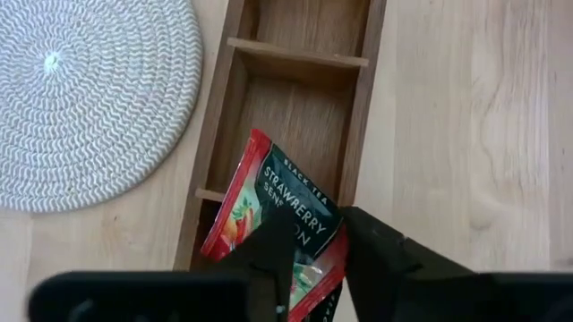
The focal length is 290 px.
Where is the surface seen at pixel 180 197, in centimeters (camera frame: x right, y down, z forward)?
(-6.9, 2.3, 18.4)

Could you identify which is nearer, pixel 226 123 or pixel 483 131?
pixel 226 123

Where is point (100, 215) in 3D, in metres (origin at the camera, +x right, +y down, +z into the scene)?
(-0.121, 0.034, 0.186)

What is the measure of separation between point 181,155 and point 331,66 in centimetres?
10.9

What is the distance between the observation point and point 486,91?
179mm

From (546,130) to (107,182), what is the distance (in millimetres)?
274

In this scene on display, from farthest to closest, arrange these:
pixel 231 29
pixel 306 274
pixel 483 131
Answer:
pixel 483 131 > pixel 231 29 > pixel 306 274

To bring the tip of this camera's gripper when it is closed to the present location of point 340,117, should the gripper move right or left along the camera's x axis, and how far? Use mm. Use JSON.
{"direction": "right", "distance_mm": 22}

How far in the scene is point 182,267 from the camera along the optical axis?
0.443ft

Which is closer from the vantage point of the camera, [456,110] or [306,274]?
[306,274]

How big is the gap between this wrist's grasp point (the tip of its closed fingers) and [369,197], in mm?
79

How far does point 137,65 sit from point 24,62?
0.079 m

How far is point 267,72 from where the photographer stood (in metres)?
0.171

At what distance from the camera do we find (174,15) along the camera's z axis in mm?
190

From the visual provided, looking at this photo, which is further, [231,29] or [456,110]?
[456,110]

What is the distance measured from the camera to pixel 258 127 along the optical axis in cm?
18.1

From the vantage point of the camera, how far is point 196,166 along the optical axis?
0.456 feet

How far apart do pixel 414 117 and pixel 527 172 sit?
7.5 cm

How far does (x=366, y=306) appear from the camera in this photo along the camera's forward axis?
0.250ft

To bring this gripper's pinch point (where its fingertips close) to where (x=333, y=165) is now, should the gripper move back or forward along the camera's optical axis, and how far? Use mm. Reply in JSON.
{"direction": "forward", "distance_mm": 68}

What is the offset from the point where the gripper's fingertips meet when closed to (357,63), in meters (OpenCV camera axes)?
(0.023, -0.066, 0.028)

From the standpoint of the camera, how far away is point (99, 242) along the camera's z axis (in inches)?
7.27

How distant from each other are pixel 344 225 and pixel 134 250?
5.91 inches

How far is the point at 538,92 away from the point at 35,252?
335 millimetres

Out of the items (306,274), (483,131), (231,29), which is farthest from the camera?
(483,131)

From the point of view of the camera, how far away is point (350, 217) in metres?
0.089

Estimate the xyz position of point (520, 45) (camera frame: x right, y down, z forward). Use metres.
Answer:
(0.146, -0.073, 0.180)
